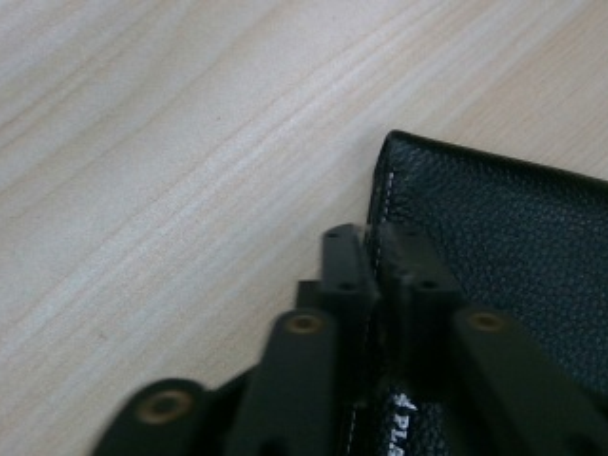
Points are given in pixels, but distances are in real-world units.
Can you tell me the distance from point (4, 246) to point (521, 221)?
13.5cm

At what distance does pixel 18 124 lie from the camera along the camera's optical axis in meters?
0.119

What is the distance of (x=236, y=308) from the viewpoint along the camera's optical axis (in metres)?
0.119

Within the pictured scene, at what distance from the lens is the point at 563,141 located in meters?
0.132

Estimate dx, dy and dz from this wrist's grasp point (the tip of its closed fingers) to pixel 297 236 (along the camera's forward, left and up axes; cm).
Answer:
(1.0, 2.0, 0.5)

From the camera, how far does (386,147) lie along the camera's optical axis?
0.105 metres

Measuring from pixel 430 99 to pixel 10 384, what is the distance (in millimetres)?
143

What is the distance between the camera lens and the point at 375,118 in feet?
0.418

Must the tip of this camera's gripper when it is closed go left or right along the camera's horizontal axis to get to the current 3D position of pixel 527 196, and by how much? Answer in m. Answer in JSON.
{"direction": "right", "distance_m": 0.037}

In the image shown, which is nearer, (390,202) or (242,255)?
(390,202)

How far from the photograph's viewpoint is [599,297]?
9.8cm

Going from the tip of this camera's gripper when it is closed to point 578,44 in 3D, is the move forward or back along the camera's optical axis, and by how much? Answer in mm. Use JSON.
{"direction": "forward", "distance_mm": 23}

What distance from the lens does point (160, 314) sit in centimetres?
11.7

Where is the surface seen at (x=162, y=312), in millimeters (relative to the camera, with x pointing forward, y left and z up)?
(117, 39, -23)

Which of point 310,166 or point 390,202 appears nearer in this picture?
point 390,202

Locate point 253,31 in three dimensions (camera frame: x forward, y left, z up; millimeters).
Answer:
(127, 15, 60)

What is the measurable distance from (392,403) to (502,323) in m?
0.036

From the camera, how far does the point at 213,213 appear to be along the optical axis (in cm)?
12.1

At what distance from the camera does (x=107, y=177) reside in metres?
0.120

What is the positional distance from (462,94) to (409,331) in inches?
3.57

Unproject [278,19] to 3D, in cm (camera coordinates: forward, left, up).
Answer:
(12.8, 0.8, 6.4)

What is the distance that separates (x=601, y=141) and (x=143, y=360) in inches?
6.31

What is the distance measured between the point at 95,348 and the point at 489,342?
0.100 meters

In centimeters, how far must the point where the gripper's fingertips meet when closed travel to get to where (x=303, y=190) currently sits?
2.9

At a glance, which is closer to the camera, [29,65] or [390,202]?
[390,202]
